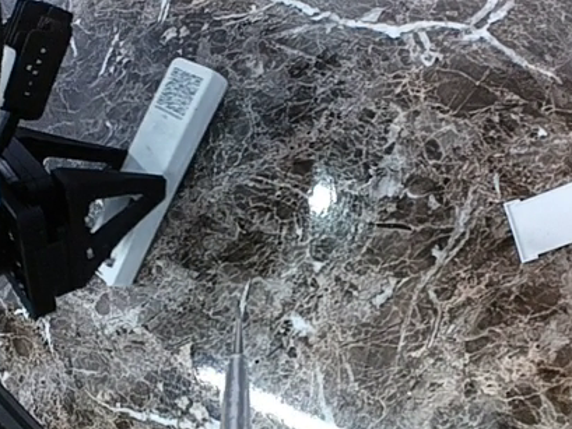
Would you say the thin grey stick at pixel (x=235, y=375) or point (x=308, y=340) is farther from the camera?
Point (x=308, y=340)

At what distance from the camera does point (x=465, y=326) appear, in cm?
19.7 cm

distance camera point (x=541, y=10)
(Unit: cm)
19.6 cm

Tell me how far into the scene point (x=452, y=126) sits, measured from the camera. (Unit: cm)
21.4 cm

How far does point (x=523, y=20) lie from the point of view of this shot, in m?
0.201 m

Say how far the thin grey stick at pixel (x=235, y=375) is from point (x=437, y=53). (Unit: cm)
18.2 cm

